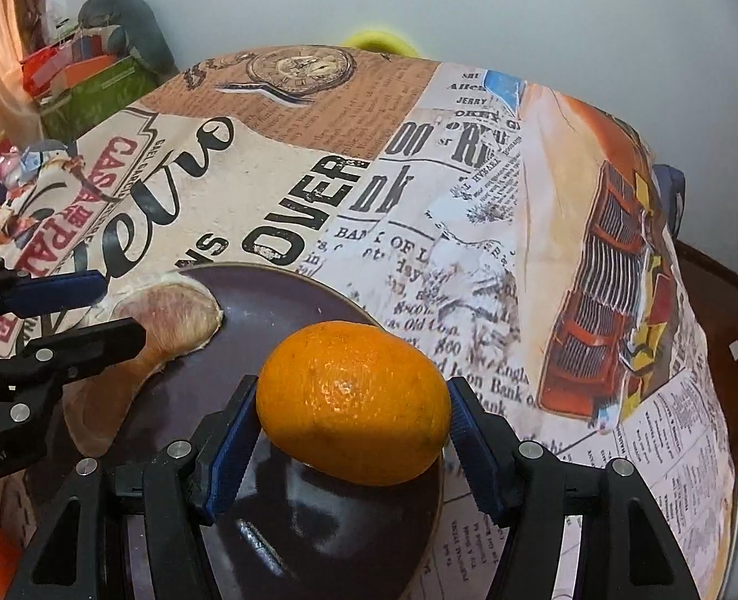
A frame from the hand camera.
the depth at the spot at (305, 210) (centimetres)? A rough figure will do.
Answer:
It's 23 centimetres away.
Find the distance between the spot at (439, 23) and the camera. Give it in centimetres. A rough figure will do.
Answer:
Estimated at 77 centimetres.
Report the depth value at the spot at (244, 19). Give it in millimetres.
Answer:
Maybe 846 millimetres.
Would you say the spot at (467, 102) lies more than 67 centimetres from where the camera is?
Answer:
No
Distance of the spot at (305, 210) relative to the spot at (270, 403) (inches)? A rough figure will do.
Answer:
roughly 6 inches
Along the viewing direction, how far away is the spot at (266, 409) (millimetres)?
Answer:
Somewhere near 93 millimetres.
